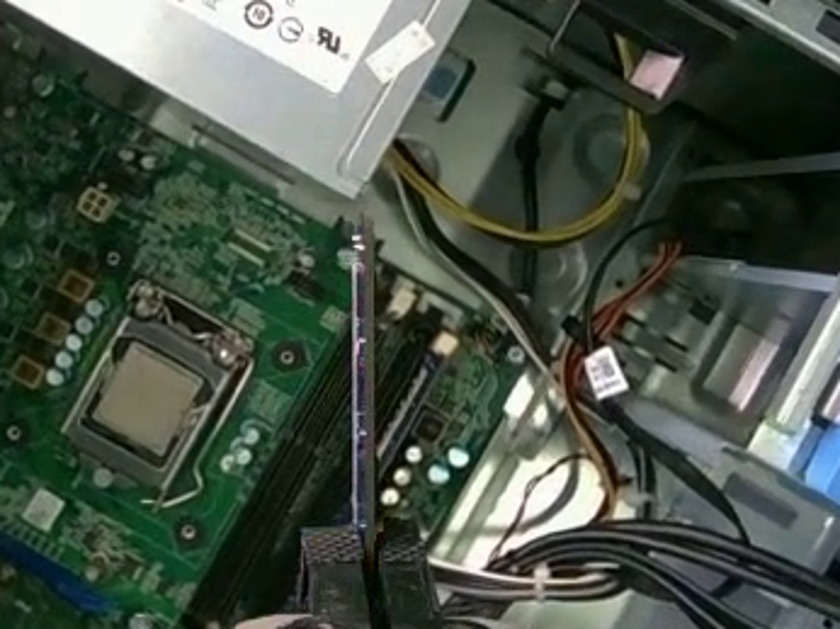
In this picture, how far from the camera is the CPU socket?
35 centimeters
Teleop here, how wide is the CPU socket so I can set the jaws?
5 centimeters
